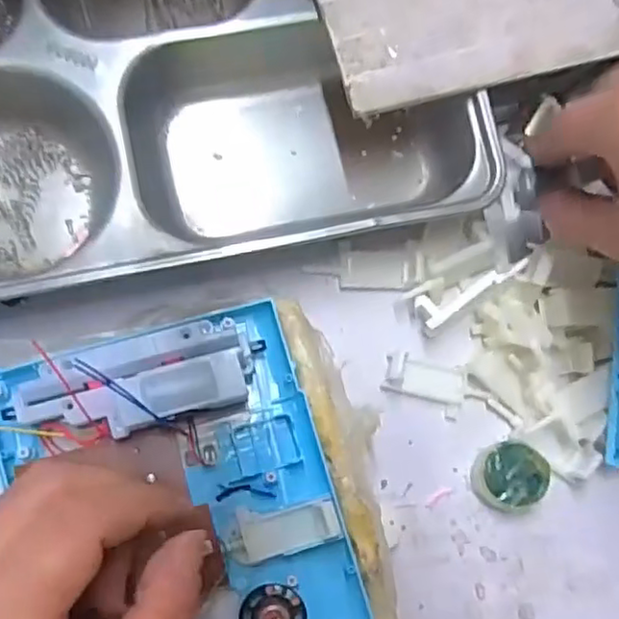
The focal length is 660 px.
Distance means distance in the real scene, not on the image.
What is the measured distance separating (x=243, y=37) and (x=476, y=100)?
11.6cm

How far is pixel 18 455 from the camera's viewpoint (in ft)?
0.880

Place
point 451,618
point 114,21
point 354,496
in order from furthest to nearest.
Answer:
point 114,21, point 451,618, point 354,496

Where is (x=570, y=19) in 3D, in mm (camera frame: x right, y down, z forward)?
(122, -133, 339)

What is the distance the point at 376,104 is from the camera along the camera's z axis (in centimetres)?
31.6

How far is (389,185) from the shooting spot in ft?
1.155

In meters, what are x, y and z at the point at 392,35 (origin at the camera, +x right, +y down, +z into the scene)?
(0.037, -0.123, 0.325)

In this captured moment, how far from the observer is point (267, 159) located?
1.154 ft

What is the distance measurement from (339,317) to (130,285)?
4.17 inches

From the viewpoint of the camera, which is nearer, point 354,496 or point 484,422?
point 354,496

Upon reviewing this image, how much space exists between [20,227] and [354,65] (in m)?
0.175

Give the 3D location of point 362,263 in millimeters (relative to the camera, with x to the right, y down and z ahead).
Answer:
(27, -21, 342)

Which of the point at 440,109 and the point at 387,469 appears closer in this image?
the point at 387,469

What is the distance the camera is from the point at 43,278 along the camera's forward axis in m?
0.290

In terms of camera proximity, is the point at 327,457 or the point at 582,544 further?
the point at 582,544

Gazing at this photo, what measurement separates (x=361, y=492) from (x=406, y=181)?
16.3cm

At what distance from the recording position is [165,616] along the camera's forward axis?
0.192 metres

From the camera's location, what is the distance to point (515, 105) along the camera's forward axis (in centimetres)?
36.3

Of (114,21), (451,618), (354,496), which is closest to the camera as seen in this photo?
(354,496)

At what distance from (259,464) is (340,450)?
0.037m

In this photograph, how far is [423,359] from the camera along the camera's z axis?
335 mm

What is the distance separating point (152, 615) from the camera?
0.191 m

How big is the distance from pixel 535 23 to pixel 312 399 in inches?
8.14
